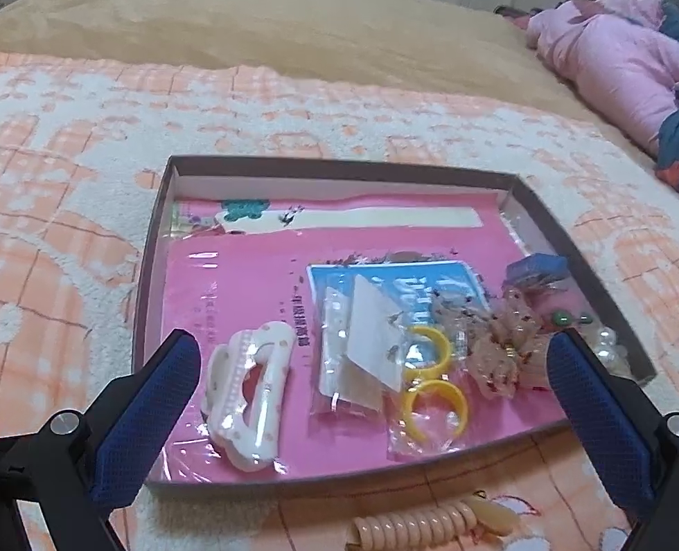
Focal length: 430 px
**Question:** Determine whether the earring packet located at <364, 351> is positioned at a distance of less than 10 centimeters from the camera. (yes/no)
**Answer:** no

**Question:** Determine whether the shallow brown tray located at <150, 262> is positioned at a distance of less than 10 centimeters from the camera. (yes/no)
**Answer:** no

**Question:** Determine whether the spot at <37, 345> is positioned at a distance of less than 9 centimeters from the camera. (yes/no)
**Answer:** no

